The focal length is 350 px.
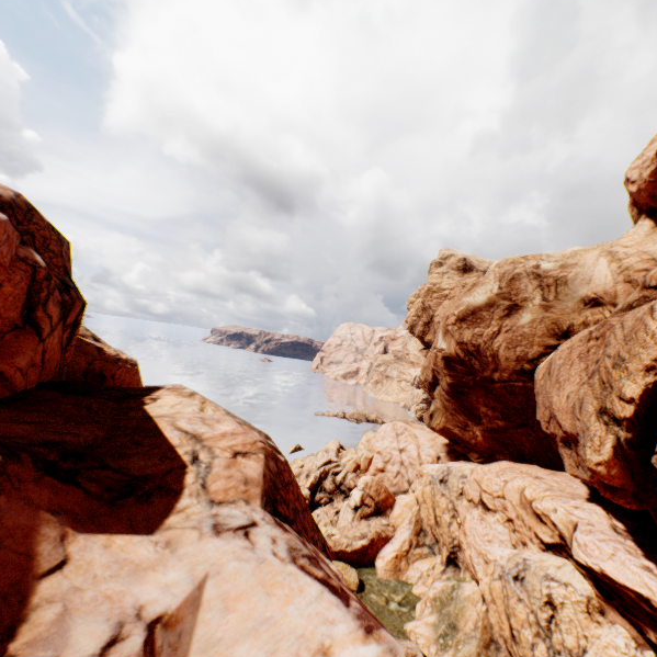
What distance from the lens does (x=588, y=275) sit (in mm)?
19357

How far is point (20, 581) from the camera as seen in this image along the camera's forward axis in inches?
236

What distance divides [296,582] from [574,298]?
20.8 meters

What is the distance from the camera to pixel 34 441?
8851 mm

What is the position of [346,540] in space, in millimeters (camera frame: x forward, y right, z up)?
(29822, 1555, -18324)

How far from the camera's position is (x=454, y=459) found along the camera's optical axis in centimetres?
3292

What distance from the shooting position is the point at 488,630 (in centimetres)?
1861

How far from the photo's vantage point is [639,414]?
1181 cm

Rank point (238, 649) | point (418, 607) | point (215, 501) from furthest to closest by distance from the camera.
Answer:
point (418, 607), point (215, 501), point (238, 649)

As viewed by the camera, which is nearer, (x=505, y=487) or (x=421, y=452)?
(x=505, y=487)

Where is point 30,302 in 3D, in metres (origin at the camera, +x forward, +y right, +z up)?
(13.07, -10.92, 0.94)

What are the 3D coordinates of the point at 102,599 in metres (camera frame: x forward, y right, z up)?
(6.30, -4.09, -4.92)

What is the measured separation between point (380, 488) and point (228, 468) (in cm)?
2641

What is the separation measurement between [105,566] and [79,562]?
0.48 m

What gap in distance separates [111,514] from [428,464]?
97.0 feet

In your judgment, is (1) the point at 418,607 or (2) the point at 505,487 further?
(1) the point at 418,607

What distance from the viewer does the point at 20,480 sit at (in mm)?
7432

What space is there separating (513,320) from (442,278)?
172ft

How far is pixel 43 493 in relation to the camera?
7.61 m

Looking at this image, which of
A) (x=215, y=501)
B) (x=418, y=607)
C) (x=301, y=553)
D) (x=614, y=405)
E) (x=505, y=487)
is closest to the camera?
(x=301, y=553)

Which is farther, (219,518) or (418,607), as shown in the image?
(418,607)

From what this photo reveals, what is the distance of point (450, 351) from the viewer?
26044 mm

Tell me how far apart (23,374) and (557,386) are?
22150 millimetres
